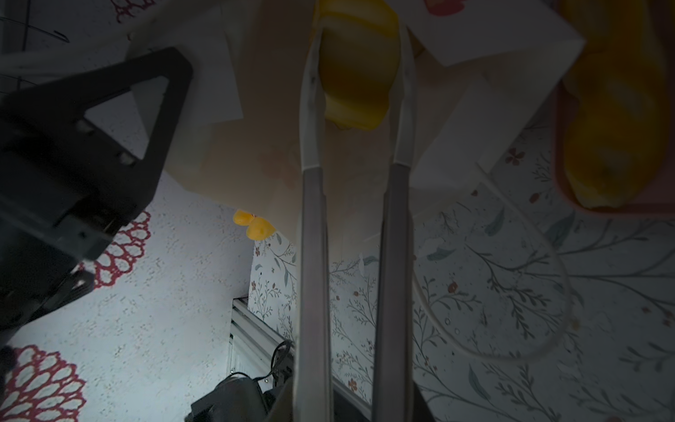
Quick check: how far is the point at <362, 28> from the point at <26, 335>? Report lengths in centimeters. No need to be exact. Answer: 64 centimeters
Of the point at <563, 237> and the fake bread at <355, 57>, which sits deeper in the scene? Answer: the point at <563, 237>
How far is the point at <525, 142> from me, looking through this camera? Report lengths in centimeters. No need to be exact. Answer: 24 centimeters
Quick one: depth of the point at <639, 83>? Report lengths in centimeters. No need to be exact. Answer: 17 centimeters
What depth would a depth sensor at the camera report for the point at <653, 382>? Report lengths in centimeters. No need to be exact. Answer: 17 centimeters
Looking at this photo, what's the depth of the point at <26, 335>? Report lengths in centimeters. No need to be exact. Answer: 47 centimeters
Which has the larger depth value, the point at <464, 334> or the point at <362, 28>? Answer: the point at <464, 334>
